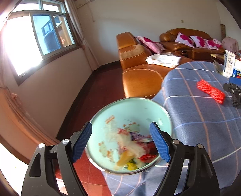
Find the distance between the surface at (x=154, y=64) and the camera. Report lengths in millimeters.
That's 953mm.
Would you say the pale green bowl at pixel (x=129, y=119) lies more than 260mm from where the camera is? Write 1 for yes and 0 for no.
1
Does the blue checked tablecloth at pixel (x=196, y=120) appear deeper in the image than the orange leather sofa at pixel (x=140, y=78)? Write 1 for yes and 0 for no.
0
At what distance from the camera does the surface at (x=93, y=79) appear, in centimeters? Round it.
Looks like 219cm.
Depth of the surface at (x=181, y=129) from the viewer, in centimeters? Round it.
Roughly 15cm.
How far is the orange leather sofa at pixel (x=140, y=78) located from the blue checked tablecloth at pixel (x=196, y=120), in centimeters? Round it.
Just about 71cm.
